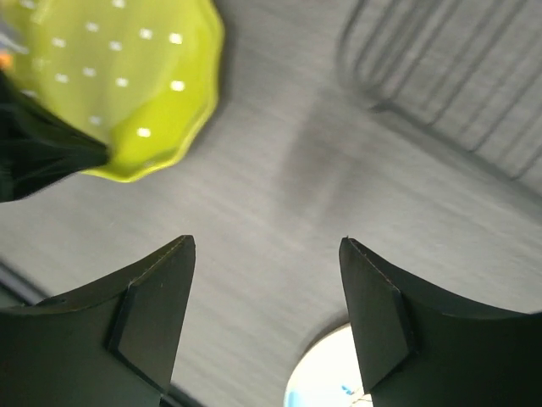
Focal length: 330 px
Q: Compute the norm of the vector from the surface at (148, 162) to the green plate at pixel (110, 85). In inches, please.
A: approx. 2.9 in
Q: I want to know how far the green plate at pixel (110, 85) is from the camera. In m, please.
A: approx. 0.277 m
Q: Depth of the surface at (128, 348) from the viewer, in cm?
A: approx. 8.2 cm
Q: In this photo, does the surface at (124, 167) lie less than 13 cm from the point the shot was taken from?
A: no
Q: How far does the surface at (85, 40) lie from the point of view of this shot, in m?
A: approx. 0.276 m
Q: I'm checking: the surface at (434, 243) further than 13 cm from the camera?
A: yes
